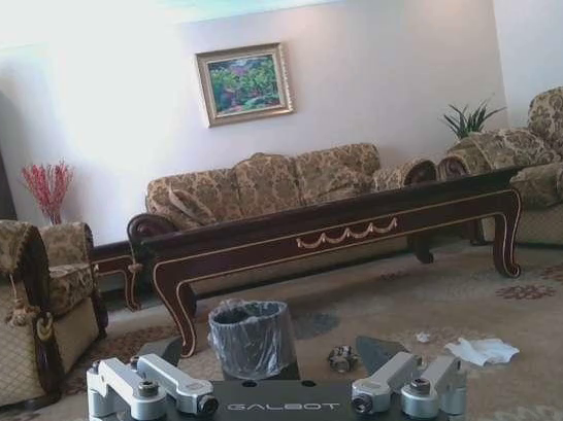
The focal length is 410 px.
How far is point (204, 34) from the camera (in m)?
3.593
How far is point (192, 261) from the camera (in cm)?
164.8
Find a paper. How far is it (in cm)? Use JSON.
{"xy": [479, 351], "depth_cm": 116.3}
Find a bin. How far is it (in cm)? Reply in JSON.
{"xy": [250, 338], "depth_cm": 104.6}
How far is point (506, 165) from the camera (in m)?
2.478
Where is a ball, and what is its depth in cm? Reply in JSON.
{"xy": [340, 361], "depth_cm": 122.7}
